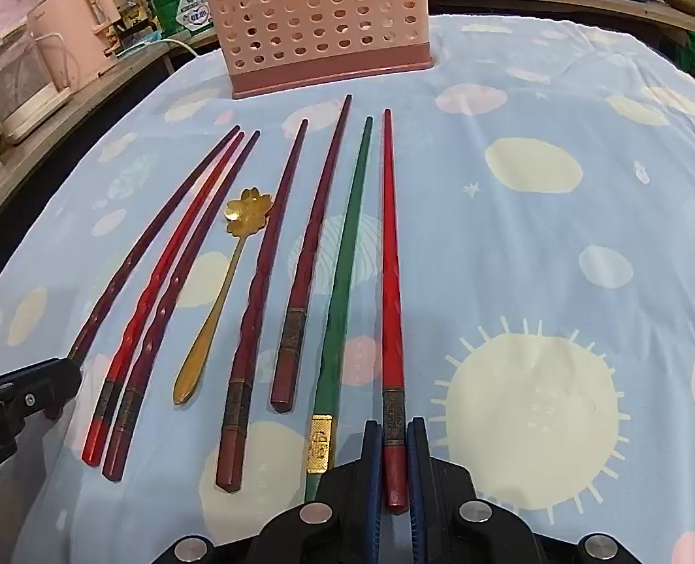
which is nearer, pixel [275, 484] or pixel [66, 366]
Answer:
pixel [275, 484]
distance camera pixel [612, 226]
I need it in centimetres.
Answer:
15.6
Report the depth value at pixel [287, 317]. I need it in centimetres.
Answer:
15.7
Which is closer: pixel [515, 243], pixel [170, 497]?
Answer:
pixel [170, 497]
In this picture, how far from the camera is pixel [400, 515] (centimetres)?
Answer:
10.4
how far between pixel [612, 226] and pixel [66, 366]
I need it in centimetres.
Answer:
26.4
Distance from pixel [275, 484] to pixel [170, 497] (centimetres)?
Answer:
4.3
